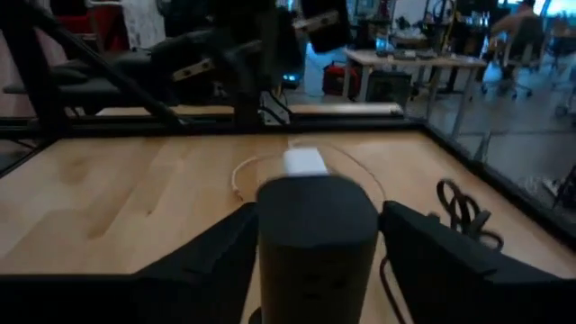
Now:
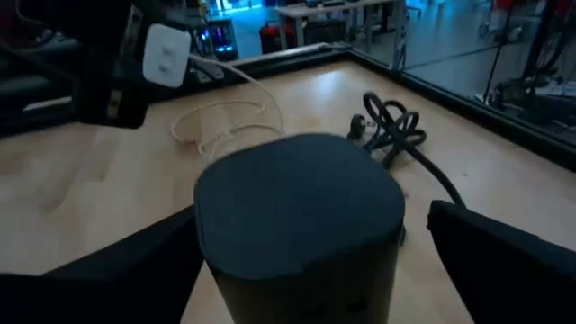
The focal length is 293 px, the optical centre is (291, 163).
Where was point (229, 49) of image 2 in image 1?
[291, 78]
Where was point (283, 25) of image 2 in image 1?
[348, 67]
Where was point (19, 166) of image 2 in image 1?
[79, 175]
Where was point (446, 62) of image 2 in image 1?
[512, 137]
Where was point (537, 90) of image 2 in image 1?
out of view
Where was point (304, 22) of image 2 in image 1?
[371, 69]
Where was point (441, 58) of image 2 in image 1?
[507, 131]
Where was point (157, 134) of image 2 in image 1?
[213, 173]
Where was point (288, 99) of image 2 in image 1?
[352, 165]
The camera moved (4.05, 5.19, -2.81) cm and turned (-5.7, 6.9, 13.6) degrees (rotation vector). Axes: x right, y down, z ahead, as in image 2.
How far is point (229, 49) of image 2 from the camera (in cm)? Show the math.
In image 1: (291, 78)
Lens distortion: small
Without the rotation = (291, 78) rotated by (5.7, -6.9, -13.6) degrees = (231, 51)
Parallax in x = 231 - 229 = 2 px, too small to triangulate
Estimated depth ≈ 353.0 cm
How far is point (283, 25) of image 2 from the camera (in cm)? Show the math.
In image 1: (348, 67)
Lens distortion: small
Without the rotation = (348, 67) rotated by (5.7, -6.9, -13.6) degrees = (286, 28)
Parallax in x = 286 - 283 = 3 px, too small to triangulate
Estimated depth ≈ 288.3 cm
